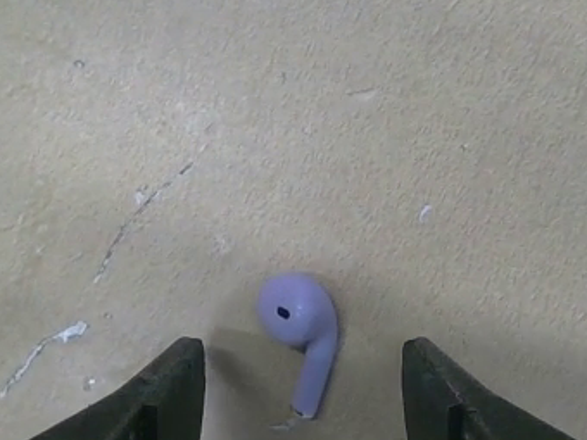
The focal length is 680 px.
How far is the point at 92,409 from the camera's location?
0.331 ft

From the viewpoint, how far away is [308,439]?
0.511 feet

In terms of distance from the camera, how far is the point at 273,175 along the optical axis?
152 mm

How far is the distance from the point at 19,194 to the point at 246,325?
0.200 feet

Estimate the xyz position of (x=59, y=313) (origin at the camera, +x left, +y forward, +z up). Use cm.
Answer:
(5.6, 16.1, -2.2)

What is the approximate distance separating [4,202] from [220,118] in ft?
0.18

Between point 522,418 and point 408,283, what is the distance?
0.188 feet

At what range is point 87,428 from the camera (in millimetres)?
92

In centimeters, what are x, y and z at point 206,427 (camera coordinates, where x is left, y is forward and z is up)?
(2.1, 15.9, -5.0)

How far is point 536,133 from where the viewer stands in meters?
0.14

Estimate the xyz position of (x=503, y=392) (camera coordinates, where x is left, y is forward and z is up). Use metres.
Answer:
(-0.047, 0.149, -0.039)

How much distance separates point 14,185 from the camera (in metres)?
0.16

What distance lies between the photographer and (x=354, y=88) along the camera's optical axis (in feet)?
0.49

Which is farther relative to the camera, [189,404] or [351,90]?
[351,90]

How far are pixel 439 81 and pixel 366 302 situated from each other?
0.05 metres

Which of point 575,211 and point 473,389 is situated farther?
point 575,211

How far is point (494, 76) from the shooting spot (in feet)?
0.47

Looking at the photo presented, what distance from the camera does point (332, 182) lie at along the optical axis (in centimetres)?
15.0

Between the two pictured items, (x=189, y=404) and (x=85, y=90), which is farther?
(x=85, y=90)

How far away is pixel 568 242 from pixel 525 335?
0.02 metres
